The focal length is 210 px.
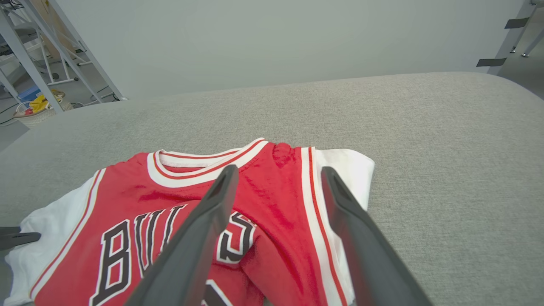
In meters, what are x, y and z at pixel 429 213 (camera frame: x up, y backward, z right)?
(-0.057, -0.190, 0.146)

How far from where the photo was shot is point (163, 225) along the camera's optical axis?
17.6 centimetres

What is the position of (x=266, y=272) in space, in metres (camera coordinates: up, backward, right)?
(-0.085, -0.146, -0.003)

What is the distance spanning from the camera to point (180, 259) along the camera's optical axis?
61mm

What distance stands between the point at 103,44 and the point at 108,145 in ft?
1.700

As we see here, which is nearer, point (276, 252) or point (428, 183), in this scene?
point (276, 252)

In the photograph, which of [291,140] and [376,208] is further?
[291,140]

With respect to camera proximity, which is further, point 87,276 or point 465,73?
point 465,73

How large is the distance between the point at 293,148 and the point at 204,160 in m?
0.118

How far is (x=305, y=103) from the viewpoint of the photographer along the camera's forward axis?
345mm

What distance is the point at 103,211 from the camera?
239mm

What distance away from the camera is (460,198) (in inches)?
7.66

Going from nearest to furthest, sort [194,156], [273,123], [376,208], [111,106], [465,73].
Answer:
[376,208] < [194,156] < [273,123] < [465,73] < [111,106]

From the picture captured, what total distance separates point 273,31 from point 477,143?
492 millimetres

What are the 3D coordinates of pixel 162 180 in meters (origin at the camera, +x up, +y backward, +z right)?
(-0.034, -0.245, -0.127)

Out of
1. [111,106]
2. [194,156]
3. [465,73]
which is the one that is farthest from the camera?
[111,106]

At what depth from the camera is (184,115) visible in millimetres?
373

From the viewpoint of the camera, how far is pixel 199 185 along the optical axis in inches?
8.91

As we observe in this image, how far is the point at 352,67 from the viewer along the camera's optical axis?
58.0 cm

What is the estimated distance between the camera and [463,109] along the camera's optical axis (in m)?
0.286

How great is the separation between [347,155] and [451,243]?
0.380 ft

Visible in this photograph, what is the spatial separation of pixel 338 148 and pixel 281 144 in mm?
71

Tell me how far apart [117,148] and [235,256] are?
12.02 inches
